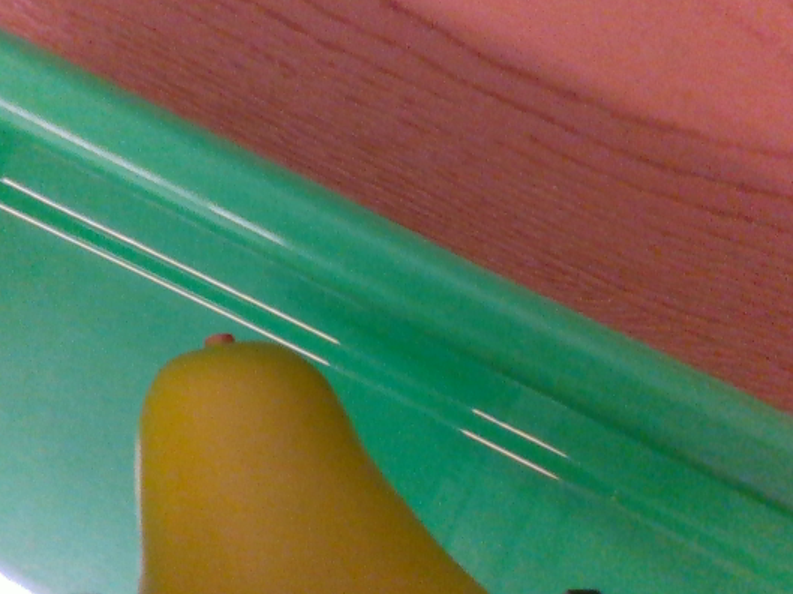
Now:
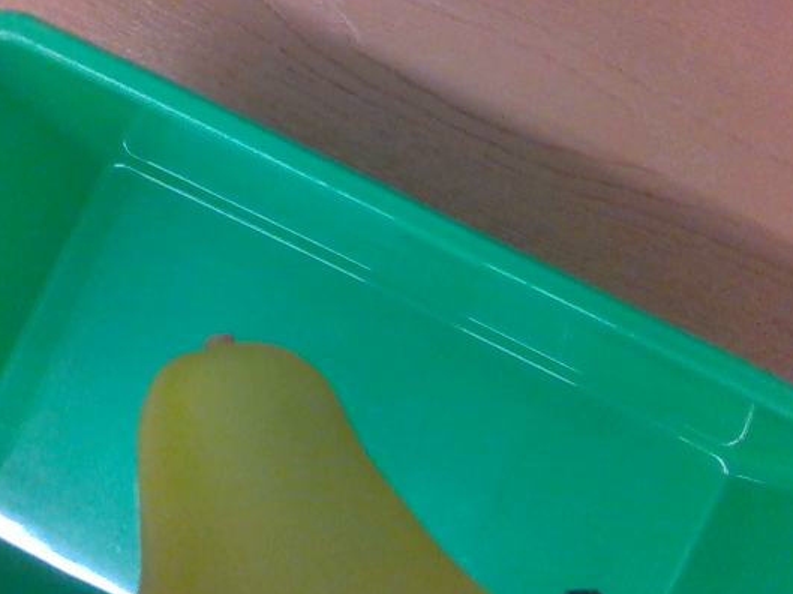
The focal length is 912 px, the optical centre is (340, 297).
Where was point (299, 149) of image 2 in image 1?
[126, 109]
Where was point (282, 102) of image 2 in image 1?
[177, 45]
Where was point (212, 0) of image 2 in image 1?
out of view
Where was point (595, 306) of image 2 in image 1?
out of view
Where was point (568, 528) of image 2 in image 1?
out of view
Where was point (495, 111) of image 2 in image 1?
[550, 60]
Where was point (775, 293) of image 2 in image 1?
out of view
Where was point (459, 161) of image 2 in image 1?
[486, 147]
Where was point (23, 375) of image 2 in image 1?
out of view
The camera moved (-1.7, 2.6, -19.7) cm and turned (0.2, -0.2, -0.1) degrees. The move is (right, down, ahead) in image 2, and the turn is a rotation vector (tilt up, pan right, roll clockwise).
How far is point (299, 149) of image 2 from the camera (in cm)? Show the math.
Same point in image 1: (126, 109)
Lens distortion: small
With the camera's turn undone = (126, 109) rotated by (-0.2, 0.2, 0.1) degrees = (130, 112)
Disparity in x = 130 - 299 = -169 px
Pixels from centre = 130 - 340 = -210 px
Depth = (focal length * move right - pixels from centre * move ahead) / disparity = (912 * (-1.7) - (-210) * (-19.7)) / (-169) = (-1550.4 - 4137) / (-169) = -5687.4 / (-169) = 33.7 cm
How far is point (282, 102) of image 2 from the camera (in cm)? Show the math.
Same point in image 1: (177, 45)
Lens distortion: small
With the camera's turn undone = (177, 45) rotated by (-0.2, 0.2, 0.1) degrees = (181, 48)
Disparity in x = 181 - 282 = -101 px
Pixels from centre = 181 - 340 = -159 px
Depth = (focal length * move right - pixels from centre * move ahead) / disparity = (912 * (-1.7) - (-159) * (-19.7)) / (-101) = (-1550.4 - 3132.3) / (-101) = -4682.7 / (-101) = 46.4 cm
